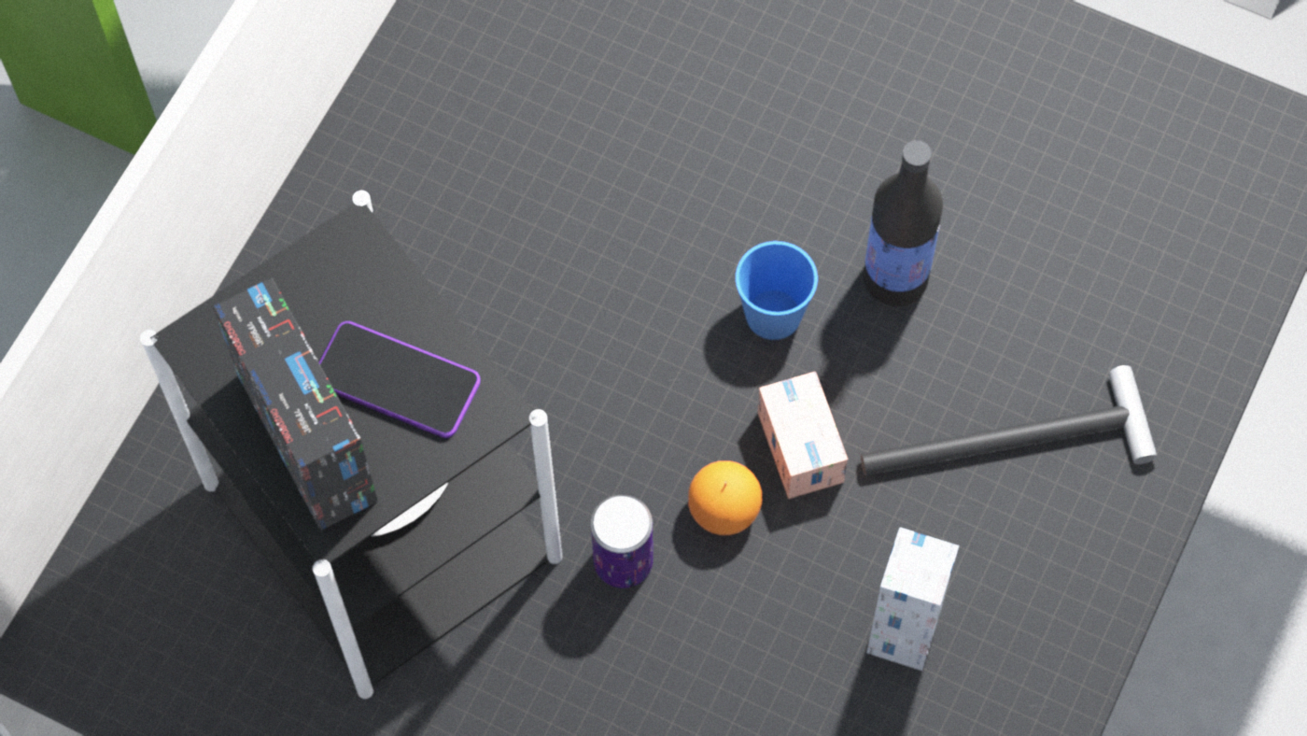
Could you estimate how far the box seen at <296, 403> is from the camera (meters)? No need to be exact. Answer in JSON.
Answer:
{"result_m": 2.5}
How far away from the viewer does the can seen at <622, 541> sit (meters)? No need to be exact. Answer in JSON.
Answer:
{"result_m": 2.9}
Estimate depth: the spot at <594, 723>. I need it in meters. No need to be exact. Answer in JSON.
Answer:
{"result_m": 2.9}
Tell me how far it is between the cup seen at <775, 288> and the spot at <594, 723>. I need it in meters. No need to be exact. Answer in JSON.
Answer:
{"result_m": 0.6}
